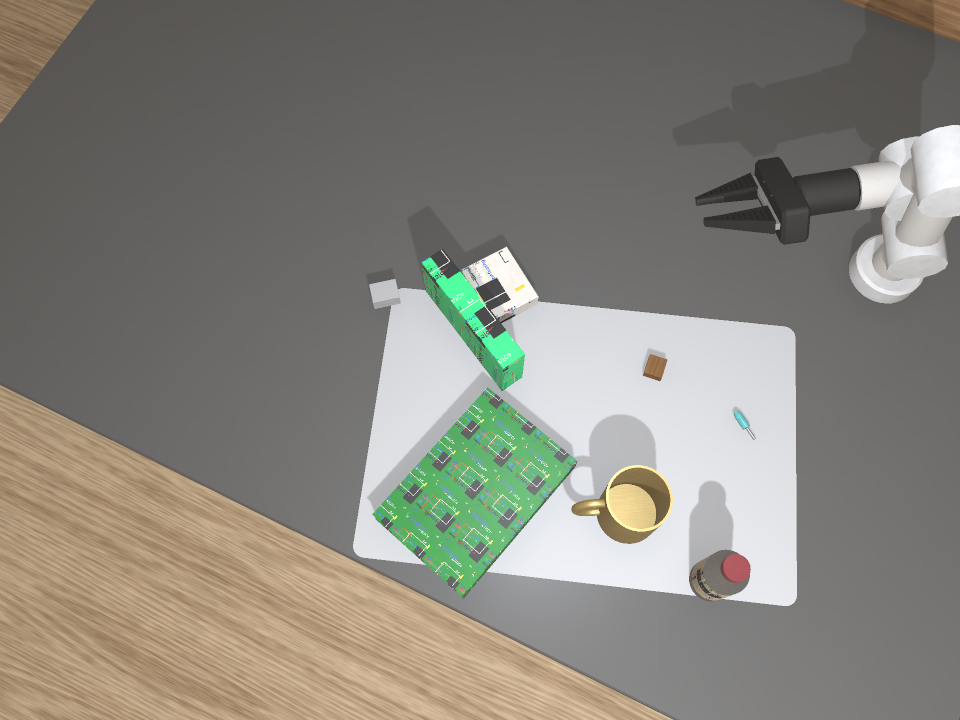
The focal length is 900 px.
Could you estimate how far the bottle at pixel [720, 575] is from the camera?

Approx. 100.3 cm.

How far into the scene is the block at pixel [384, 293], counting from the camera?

Approx. 121.9 cm.

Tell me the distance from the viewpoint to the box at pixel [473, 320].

Approx. 113.0 cm.

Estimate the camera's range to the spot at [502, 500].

Approx. 111.1 cm.

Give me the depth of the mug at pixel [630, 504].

Approx. 113.8 cm.

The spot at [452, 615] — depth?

Approx. 179.2 cm.

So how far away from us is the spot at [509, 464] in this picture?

Approx. 112.7 cm.

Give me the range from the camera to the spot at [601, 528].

Approx. 113.1 cm.

